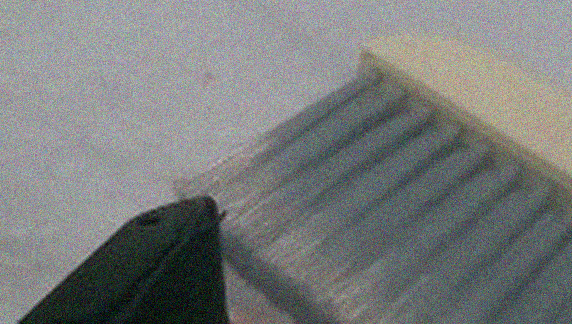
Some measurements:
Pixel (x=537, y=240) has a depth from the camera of 16.0 cm.
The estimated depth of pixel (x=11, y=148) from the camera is 18.9 cm.
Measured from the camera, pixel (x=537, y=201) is 16.8 cm away.
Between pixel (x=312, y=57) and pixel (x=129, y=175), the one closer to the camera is pixel (x=129, y=175).
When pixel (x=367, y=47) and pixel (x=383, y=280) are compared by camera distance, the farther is pixel (x=367, y=47).
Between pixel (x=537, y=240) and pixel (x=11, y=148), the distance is 13.0 cm.
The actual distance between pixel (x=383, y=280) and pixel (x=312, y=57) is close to 10.0 cm.
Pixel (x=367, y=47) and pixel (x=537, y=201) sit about 6.5 cm from each other.
